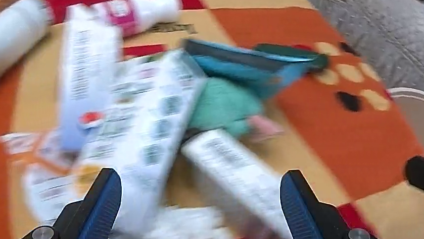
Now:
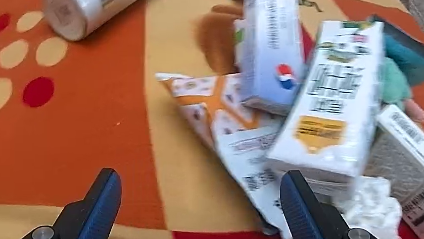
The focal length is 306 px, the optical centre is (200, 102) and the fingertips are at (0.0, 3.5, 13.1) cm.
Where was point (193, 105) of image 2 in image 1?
[16, 161]
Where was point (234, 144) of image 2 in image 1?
[43, 192]
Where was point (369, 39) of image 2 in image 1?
[159, 72]
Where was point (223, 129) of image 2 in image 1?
[33, 180]
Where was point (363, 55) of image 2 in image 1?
[143, 93]
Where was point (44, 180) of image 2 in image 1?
out of view
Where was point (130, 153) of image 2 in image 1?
out of view
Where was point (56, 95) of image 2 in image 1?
out of view
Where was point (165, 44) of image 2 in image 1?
[34, 101]
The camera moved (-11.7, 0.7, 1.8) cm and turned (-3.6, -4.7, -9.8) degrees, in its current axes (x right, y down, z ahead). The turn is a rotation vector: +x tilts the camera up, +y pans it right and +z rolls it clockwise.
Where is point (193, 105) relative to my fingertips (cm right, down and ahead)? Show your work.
Match in image 1: (16, 161)
Lens distortion: too large to triangulate
Estimated depth ≈ 18.4 cm
Right of the camera = (x - centre x) * depth / focal length = (193 - 200) * 18.4 / 306 = -0.4 cm
Down from the camera = (y - centre y) * depth / focal length = (105 - 102) * 18.4 / 306 = 0.2 cm
Offset = (right, down, depth) - fingertips = (-0.4, 0.2, 18.4) - (0.0, 3.5, 13.1) = (-0.4, -3.3, 5.3) cm
Would the fingertips close on that exact spot? no
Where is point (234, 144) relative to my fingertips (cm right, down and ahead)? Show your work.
Match in image 1: (43, 192)
Lens distortion: too large to triangulate
Estimated depth ≈ 17.1 cm
Right of the camera = (x - centre x) * depth / focal length = (234 - 200) * 17.1 / 306 = 1.9 cm
Down from the camera = (y - centre y) * depth / focal length = (144 - 102) * 17.1 / 306 = 2.3 cm
Offset = (right, down, depth) - fingertips = (1.9, 2.3, 17.1) - (0.0, 3.5, 13.1) = (1.9, -1.2, 4.0) cm
Would the fingertips close on that exact spot? no
